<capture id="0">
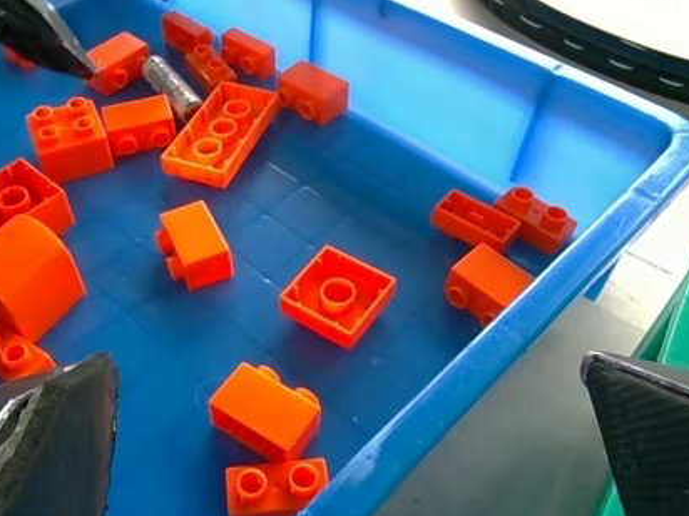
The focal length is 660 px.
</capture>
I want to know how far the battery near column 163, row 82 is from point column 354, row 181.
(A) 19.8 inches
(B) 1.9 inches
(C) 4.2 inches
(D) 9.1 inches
(C) 4.2 inches
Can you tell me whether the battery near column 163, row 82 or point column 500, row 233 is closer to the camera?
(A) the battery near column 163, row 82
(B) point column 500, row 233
(B) point column 500, row 233
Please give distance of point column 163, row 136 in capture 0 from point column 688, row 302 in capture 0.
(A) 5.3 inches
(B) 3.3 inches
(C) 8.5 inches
(C) 8.5 inches
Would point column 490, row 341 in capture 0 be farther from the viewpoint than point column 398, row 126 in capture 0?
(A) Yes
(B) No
(B) No
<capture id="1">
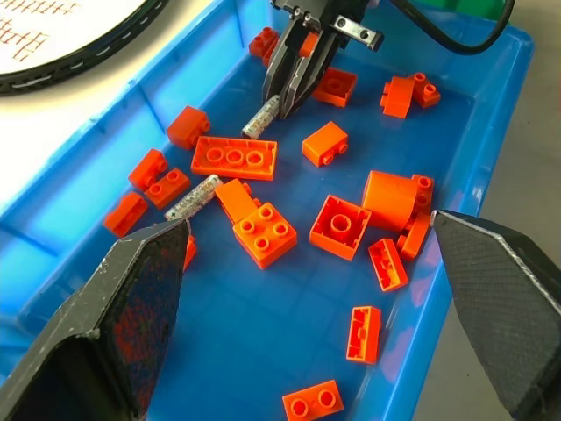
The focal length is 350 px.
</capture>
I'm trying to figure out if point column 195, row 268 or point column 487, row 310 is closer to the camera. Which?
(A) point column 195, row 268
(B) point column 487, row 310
(B) point column 487, row 310
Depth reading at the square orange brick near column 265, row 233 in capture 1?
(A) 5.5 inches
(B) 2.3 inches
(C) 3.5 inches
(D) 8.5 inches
(D) 8.5 inches
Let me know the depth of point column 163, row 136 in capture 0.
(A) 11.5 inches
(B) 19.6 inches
(A) 11.5 inches
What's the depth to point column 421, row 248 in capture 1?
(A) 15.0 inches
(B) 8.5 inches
(B) 8.5 inches
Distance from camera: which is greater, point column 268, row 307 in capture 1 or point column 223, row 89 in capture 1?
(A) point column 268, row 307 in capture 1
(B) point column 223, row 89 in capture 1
(B) point column 223, row 89 in capture 1
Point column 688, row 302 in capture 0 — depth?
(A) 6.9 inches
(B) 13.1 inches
(A) 6.9 inches
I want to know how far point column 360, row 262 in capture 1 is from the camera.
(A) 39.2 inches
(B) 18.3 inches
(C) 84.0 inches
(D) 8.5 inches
(D) 8.5 inches
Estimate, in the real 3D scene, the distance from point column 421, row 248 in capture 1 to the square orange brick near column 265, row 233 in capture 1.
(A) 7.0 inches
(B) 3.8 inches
(B) 3.8 inches
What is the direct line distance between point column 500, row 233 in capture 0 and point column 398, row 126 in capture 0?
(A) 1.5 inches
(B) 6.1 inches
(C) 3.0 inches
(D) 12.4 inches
(C) 3.0 inches
